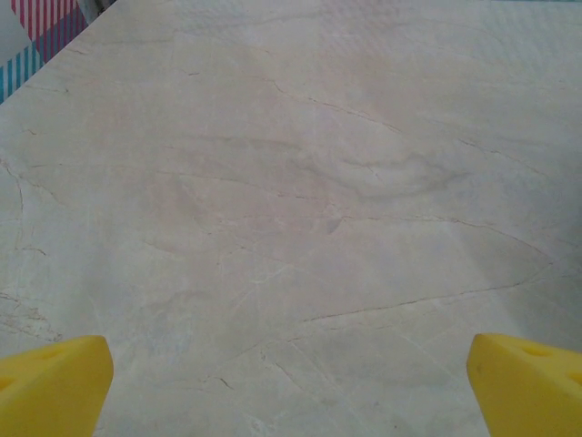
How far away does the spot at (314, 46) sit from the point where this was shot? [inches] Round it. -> roughly 12 in
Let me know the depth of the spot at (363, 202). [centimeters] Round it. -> roughly 19 cm
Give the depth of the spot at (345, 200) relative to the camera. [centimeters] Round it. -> roughly 19 cm
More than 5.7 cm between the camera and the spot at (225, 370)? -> yes
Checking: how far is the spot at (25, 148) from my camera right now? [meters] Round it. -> roughly 0.23 m
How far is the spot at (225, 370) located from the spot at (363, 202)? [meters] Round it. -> roughly 0.11 m
